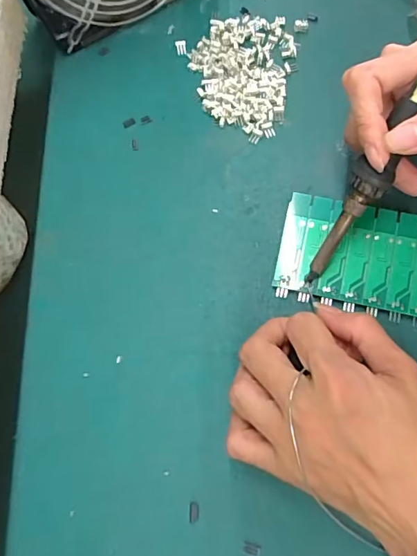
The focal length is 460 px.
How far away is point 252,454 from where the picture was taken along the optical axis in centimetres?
24.0

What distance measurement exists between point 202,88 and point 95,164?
0.097 meters

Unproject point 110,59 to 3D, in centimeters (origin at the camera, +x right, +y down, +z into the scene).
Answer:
(-7.6, -17.3, 35.6)

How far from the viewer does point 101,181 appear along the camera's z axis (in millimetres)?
324

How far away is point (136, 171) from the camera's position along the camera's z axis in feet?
1.067

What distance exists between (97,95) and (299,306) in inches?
8.66

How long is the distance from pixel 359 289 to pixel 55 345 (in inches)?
7.34

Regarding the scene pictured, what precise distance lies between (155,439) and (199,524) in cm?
4.9

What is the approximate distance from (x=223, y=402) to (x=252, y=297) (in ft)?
0.208

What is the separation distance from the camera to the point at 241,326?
0.936ft

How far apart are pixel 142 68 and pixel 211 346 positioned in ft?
0.726

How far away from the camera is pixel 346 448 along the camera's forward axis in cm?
21.0

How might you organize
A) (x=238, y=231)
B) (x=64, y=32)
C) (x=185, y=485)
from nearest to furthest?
(x=185, y=485), (x=238, y=231), (x=64, y=32)

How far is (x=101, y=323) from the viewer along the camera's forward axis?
297 mm

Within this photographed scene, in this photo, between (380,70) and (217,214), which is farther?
(217,214)

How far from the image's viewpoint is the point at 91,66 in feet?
1.165

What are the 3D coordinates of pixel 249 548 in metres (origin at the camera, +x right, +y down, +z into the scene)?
(0.023, 0.136, 0.250)

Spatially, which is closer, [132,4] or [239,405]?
[239,405]

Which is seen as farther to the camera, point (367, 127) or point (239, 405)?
point (239, 405)

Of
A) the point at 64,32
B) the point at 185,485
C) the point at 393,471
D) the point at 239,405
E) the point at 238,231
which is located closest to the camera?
the point at 393,471

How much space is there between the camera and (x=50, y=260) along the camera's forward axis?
31.0 cm

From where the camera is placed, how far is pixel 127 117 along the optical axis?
1.111 feet

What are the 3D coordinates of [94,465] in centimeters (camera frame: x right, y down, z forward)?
(-6.1, 10.2, 27.7)
